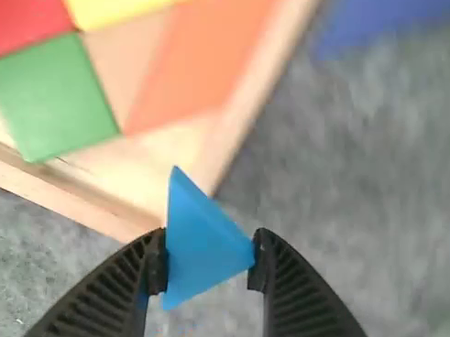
the green square real width:
3.7 centimeters
the small blue triangle at pixel (x=210, y=250) depth value:
11.8 centimeters
